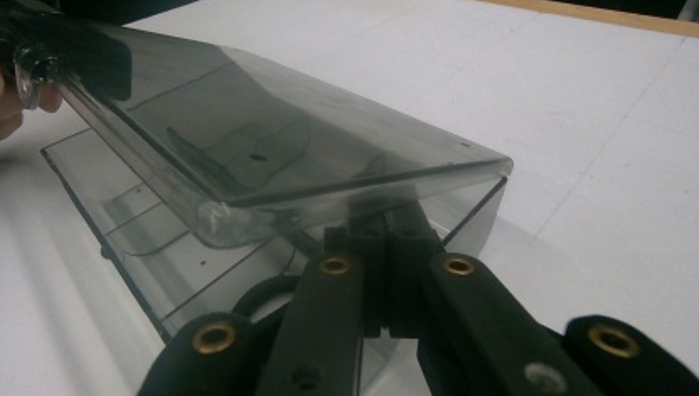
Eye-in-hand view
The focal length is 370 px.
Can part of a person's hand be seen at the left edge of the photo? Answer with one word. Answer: Yes
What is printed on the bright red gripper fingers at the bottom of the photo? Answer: The gripper is black, not red.
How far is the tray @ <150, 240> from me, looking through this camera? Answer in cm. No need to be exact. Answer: 19 centimeters
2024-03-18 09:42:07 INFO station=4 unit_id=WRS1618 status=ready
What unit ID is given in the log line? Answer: WRS1618
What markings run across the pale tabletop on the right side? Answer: Thin, faint straight lines
